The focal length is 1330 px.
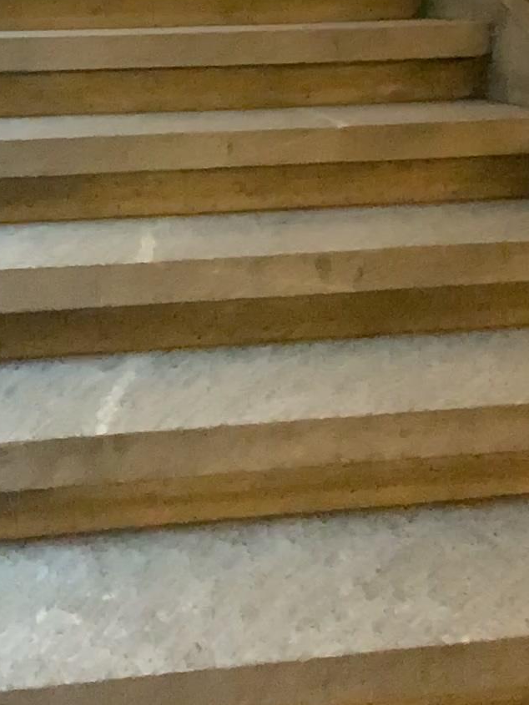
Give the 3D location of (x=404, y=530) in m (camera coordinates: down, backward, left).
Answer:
(0.23, -1.81, -0.18)

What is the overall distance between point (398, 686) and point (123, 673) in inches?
12.5

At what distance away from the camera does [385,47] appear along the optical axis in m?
2.65

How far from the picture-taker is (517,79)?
8.51 ft

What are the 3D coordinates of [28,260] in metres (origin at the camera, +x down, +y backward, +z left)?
(-0.14, -1.99, 0.36)

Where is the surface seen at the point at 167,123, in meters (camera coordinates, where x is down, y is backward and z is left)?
(-0.43, -2.46, 0.18)

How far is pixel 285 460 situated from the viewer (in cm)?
177

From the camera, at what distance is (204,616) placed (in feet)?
5.07

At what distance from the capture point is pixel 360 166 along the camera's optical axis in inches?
95.1

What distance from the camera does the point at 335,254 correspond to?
2106mm

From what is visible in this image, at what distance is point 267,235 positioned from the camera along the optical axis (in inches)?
85.3

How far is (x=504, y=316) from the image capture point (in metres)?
2.17

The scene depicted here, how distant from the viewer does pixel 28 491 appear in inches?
67.2
